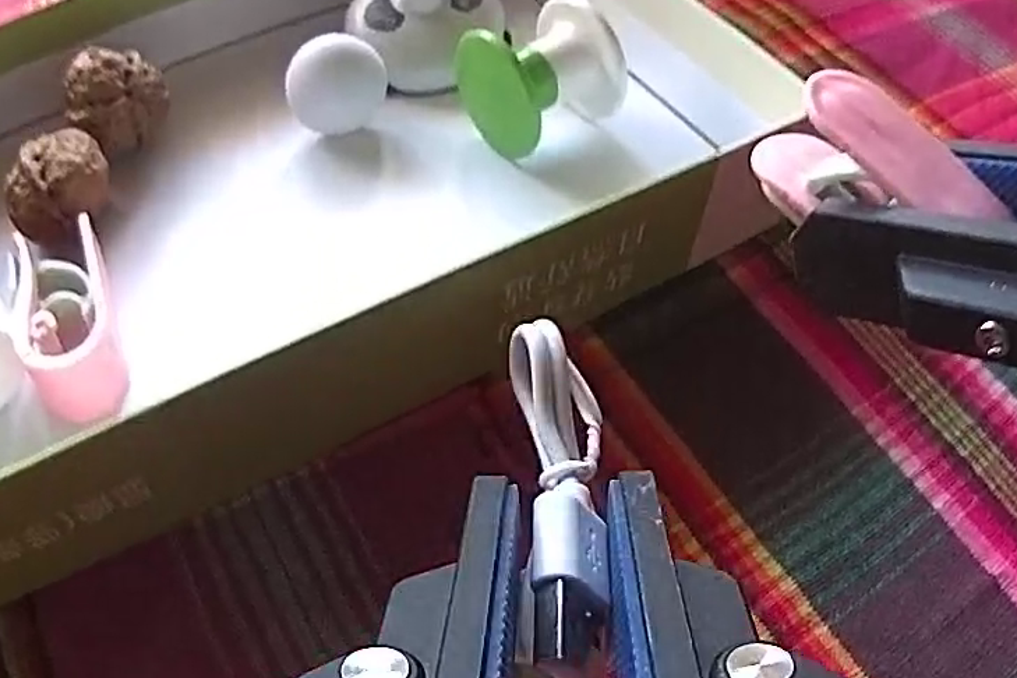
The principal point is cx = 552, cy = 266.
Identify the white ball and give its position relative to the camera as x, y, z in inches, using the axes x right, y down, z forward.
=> (-2.2, -1.9, 8.1)
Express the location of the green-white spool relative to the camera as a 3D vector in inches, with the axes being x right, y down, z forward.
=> (-0.2, -1.9, 7.9)
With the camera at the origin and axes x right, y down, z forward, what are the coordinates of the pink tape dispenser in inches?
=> (-4.0, 0.5, 6.3)
